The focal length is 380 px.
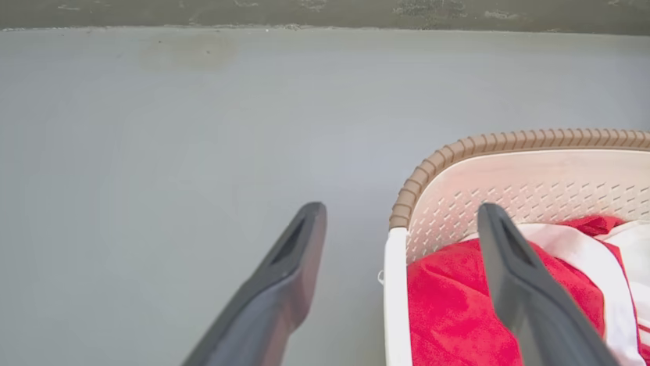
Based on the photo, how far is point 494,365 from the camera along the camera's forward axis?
17.9cm

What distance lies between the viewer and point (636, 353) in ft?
0.665

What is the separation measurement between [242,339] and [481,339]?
6.27 inches

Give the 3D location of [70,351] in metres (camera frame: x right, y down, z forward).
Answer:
(-0.162, 0.108, 0.263)

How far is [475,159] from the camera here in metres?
0.201

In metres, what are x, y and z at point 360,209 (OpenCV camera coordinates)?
(0.029, 0.022, 0.308)

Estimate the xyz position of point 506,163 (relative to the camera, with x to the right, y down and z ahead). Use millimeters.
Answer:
(106, -12, 210)

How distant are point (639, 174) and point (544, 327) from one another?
0.777 ft

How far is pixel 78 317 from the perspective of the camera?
0.890ft

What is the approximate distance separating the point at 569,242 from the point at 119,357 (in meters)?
0.305

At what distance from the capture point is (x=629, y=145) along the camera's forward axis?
0.207 meters

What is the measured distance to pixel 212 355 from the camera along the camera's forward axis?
0.067 meters

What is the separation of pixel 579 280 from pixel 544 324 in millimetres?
184

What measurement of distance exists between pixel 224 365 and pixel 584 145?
22.8 cm

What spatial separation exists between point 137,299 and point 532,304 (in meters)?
0.272

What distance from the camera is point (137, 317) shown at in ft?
0.890

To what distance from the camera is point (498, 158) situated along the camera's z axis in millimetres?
205

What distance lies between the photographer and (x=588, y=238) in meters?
0.229
